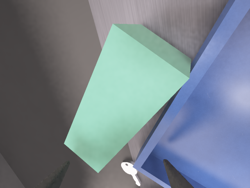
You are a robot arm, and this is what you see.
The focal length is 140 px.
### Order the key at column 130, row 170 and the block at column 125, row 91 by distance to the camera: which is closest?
block

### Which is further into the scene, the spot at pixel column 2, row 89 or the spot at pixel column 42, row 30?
spot at pixel column 2, row 89

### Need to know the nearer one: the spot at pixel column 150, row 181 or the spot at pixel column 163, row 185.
spot at pixel column 163, row 185

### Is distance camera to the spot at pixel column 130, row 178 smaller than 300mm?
yep

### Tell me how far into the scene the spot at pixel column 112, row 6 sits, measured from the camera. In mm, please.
99

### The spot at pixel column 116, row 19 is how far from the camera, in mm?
101

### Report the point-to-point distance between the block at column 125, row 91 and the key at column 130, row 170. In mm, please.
130

